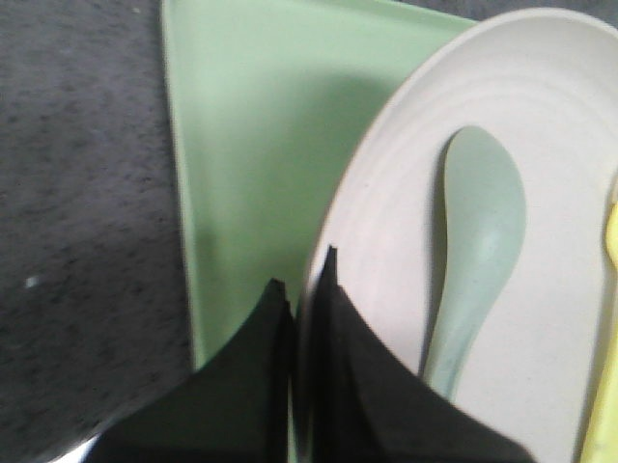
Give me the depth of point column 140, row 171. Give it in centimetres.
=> I'd estimate 20.1 centimetres.
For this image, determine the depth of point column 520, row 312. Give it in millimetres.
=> 199 millimetres.
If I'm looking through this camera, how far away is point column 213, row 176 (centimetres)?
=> The camera is 21.7 centimetres from point column 213, row 176.
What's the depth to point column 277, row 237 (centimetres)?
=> 22.8 centimetres or so.
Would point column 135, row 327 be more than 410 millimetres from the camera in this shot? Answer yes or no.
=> no
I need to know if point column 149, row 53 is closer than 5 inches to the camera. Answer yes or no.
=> no
